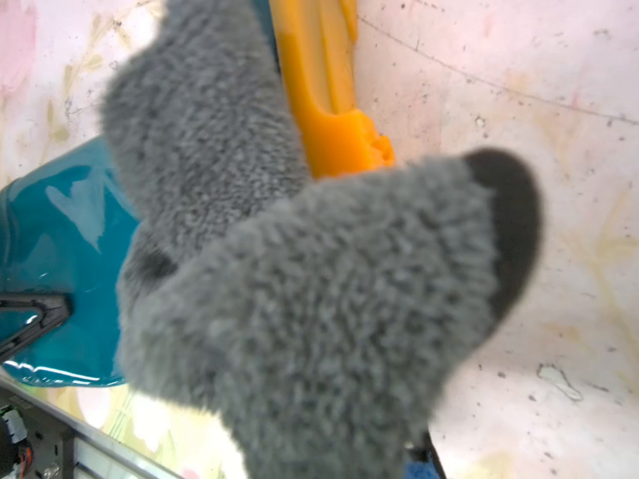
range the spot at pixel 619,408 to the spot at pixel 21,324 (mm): 334
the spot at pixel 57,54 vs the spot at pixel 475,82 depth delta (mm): 140
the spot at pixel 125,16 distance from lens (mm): 235
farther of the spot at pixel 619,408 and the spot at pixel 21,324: spot at pixel 21,324
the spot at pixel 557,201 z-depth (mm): 125
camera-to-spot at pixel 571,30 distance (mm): 122
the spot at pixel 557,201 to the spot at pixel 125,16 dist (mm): 348
